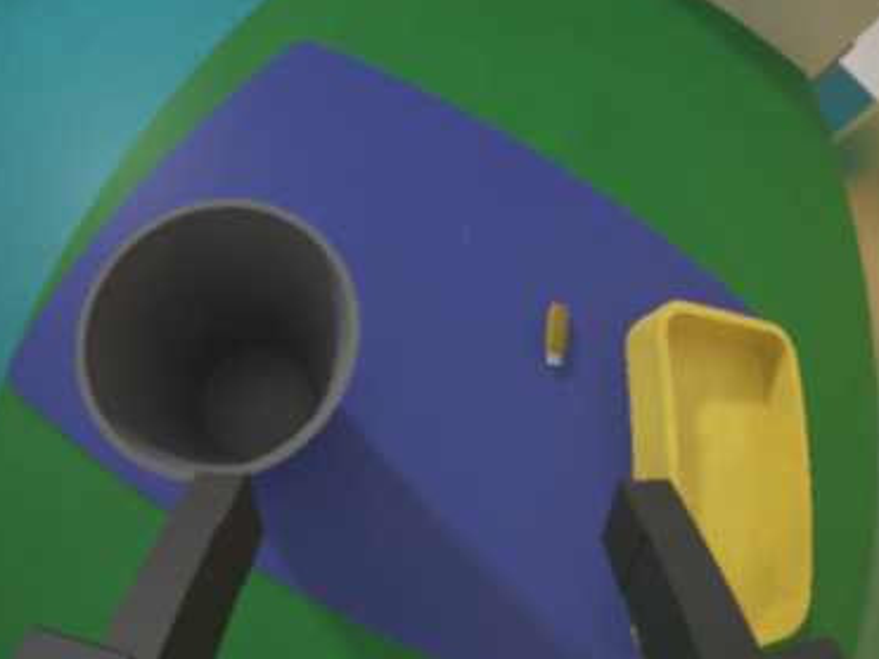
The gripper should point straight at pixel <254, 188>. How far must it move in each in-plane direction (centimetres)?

Left 10.3 cm, then up 5.9 cm

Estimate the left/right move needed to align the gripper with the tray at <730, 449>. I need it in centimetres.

Right 18.9 cm

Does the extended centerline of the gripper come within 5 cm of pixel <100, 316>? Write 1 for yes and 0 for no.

0

